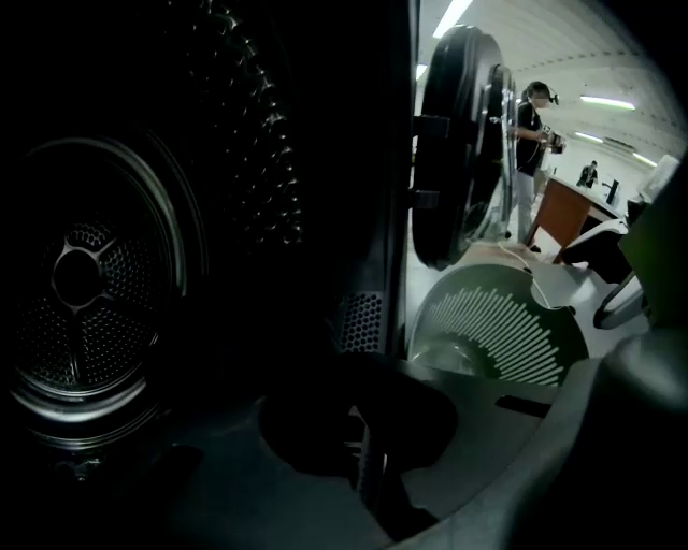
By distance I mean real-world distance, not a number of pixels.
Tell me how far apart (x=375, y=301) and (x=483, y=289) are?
284 mm

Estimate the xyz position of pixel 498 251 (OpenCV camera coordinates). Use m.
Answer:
(0.911, -0.140, 0.788)

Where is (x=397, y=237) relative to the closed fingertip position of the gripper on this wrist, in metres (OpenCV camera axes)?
(0.037, -0.088, 0.038)

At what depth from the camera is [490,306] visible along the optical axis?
0.30 m

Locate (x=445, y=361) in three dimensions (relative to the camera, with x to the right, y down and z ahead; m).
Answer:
(0.281, 0.255, 0.403)

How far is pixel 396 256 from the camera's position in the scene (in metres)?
0.15

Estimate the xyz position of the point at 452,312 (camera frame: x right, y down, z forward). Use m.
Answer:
(0.241, 0.088, 0.341)

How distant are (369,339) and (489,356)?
0.45 metres

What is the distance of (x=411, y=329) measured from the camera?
0.19 meters

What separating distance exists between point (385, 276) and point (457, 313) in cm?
30.3

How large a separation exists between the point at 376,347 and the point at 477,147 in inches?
9.11

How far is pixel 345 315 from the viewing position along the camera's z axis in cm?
16.1

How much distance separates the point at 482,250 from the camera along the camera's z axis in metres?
0.80

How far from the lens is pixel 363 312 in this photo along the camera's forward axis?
0.16m

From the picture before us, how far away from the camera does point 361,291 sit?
17.0 centimetres

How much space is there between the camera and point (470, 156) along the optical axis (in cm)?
12.0

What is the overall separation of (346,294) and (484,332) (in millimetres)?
423

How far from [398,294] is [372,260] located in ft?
0.15

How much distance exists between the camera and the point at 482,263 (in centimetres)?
25.3
